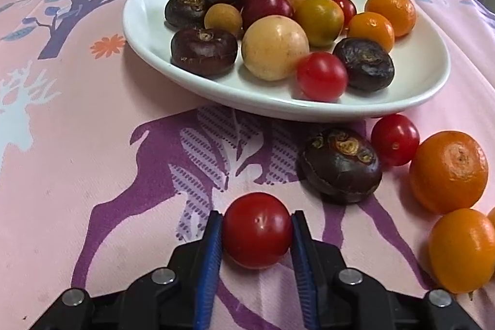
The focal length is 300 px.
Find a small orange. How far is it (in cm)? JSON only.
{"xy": [449, 168], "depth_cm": 12.1}
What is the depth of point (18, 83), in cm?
18.1
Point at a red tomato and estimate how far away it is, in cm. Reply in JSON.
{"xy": [258, 222], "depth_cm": 10.8}
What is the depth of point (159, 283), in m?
0.075
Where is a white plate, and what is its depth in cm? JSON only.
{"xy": [422, 65], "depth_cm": 19.8}
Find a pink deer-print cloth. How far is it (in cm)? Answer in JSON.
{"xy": [69, 166], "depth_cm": 14.3}
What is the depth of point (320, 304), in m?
0.071
